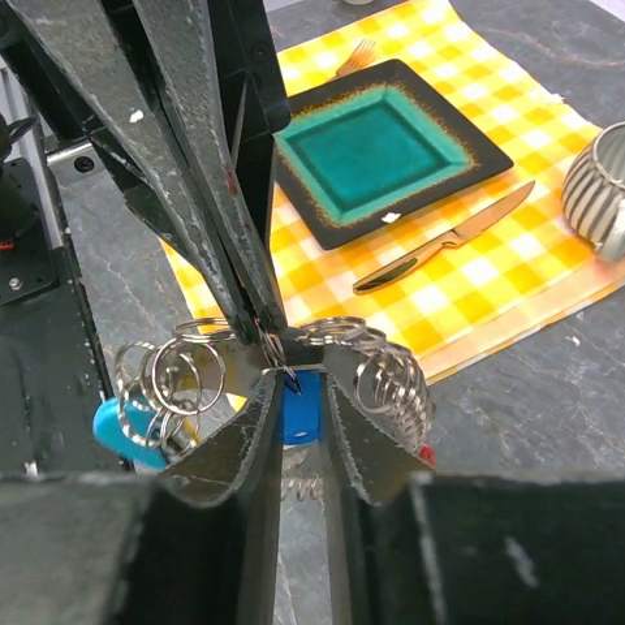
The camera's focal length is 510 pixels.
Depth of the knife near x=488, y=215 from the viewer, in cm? 47.0
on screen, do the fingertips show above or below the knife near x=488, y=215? below
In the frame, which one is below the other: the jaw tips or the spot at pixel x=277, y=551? the spot at pixel x=277, y=551
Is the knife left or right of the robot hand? right
